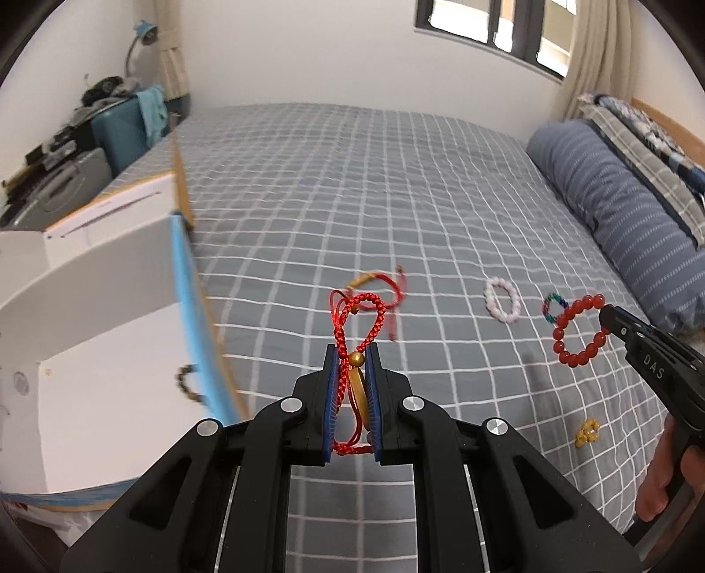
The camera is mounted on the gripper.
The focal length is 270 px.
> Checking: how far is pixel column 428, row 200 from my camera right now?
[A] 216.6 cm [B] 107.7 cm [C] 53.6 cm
C
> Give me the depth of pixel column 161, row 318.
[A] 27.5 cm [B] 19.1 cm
A
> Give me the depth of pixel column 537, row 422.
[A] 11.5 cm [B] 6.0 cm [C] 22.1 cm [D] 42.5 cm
C
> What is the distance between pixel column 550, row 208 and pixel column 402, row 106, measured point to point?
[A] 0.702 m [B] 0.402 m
A
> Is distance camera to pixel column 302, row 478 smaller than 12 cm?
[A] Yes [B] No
B
